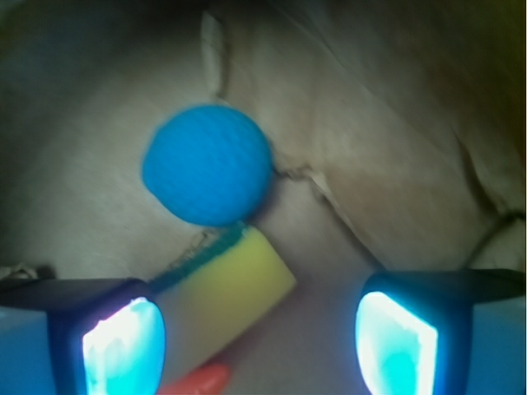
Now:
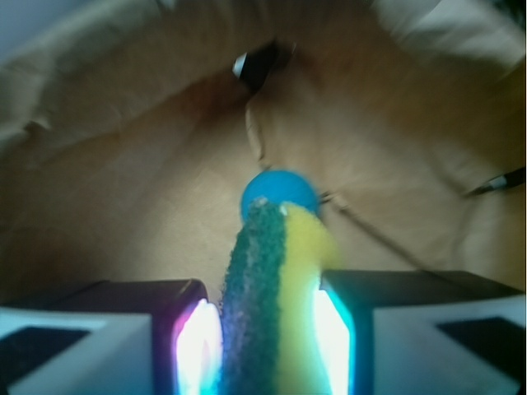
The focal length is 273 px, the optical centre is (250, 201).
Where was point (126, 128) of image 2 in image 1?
[5, 12]
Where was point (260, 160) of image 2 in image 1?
[217, 96]
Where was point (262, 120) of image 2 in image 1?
[234, 33]
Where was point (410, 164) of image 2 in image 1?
[431, 149]
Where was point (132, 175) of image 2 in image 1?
[24, 87]
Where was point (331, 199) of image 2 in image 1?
[312, 176]
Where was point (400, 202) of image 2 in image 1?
[404, 202]
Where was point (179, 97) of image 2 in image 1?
out of view
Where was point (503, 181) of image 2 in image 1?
out of view
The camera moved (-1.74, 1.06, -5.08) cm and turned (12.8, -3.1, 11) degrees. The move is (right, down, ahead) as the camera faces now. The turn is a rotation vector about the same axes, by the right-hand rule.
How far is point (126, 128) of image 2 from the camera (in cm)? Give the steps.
Match in image 1: (5, 12)
Lens distortion: too large to triangulate
Depth by eye ≈ 13.5 cm
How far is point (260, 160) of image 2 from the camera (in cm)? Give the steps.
Match in image 1: (217, 96)
Lens distortion: small
Corrected for the turn = (217, 96) rotated by (-12.8, 3.1, -11) degrees = (221, 168)
Shift in x = 221 - 260 = -39 px
Pixels from centre = 221 - 250 = -29 px
Depth = (focal length × move right - pixels from centre × move ahead) / shift = (273 × (-1.74) - (-29) × (-5.08)) / (-39) = (-475.02 - 147.32) / (-39) = -622.34 / (-39) = 16.0 cm
